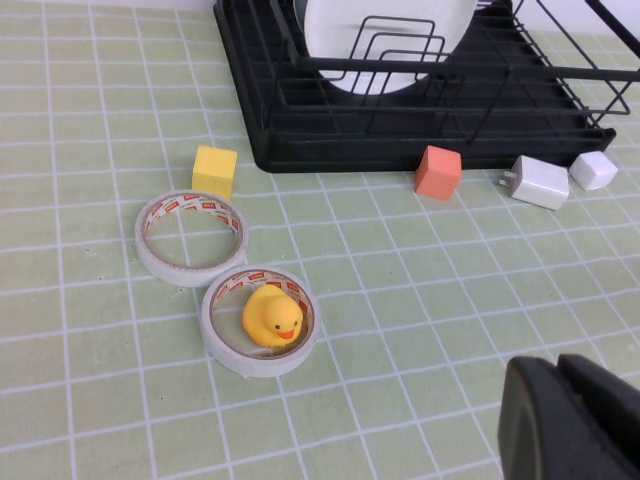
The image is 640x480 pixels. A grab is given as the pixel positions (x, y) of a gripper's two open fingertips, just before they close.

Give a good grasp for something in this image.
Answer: [[229, 310], [331, 338]]

